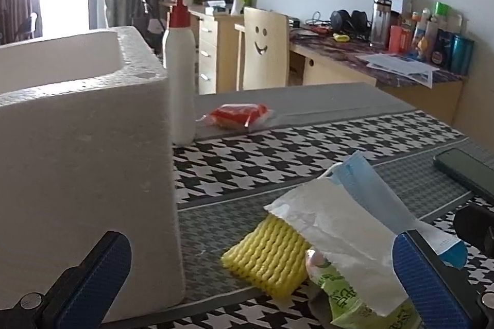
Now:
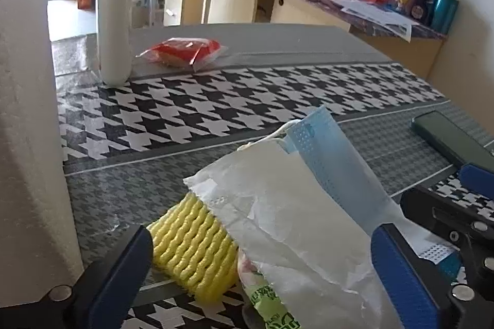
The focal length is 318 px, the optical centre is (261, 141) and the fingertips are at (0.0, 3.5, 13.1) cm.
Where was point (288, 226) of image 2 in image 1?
[341, 228]
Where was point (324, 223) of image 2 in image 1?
[365, 227]
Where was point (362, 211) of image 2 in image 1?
[392, 223]
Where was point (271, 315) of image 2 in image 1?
[333, 290]
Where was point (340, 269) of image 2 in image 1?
[378, 254]
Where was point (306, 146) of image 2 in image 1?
[348, 181]
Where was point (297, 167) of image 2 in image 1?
[343, 193]
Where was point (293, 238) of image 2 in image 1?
[345, 235]
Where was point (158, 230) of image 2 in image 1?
[240, 249]
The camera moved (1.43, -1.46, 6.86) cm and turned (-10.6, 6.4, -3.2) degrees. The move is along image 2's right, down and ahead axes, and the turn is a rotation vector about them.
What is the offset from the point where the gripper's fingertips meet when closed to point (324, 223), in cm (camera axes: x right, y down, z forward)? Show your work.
Match in image 1: (365, 227)
Lens distortion: too large to triangulate
Estimated depth: about 13.2 cm
Right of the camera = (x - centre x) * depth / focal length = (324 - 261) * 13.2 / 318 = 2.6 cm
Down from the camera = (y - centre y) * depth / focal length = (223 - 141) * 13.2 / 318 = 3.4 cm
Offset = (right, down, depth) - fingertips = (2.6, 3.4, 13.2) - (0.0, 3.5, 13.1) = (2.6, -0.1, 0.1) cm
Between the fingers? maybe
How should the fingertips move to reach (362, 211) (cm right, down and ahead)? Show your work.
Match in image 1: (392, 223)
Lens distortion: too large to triangulate
Estimated depth: about 19.7 cm
Right of the camera: about 6.6 cm
Down from the camera: about 4.6 cm
Offset = (right, down, depth) - fingertips = (6.6, 4.6, 19.7) - (0.0, 3.5, 13.1) = (6.6, 1.1, 6.6) cm
Between the fingers? no
